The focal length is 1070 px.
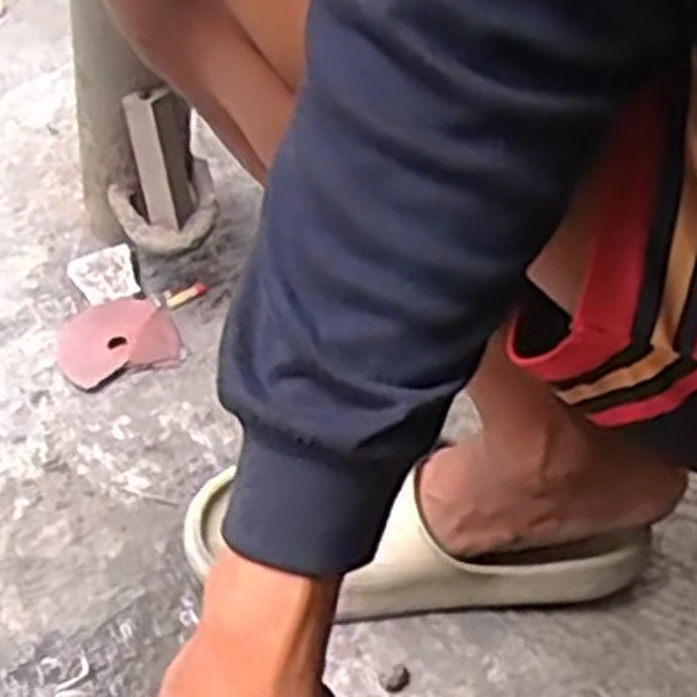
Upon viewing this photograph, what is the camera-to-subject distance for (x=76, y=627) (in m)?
0.659

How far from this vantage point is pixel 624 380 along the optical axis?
19.08 inches

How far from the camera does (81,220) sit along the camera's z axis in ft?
2.916

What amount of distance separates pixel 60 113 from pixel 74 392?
0.343 meters

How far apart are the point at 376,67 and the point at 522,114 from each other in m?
0.042

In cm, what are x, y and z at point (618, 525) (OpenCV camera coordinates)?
(15.8, 10.7, 65.9)

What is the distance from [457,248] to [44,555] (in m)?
0.476

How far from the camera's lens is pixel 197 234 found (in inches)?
31.61

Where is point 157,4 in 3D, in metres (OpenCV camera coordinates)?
(-0.074, -0.131, 0.411)

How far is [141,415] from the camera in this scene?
77.5 cm

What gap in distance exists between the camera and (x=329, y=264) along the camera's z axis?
12.66 inches

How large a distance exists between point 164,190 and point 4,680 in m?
0.377

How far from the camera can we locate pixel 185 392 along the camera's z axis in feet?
2.595

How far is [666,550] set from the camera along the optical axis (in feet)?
2.449

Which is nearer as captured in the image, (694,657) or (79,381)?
(694,657)

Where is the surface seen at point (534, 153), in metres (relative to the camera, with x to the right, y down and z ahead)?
(0.051, -0.054, 0.315)

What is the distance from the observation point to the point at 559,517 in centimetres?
64.3

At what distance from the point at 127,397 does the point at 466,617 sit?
29.1cm

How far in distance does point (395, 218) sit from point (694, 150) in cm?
15.5
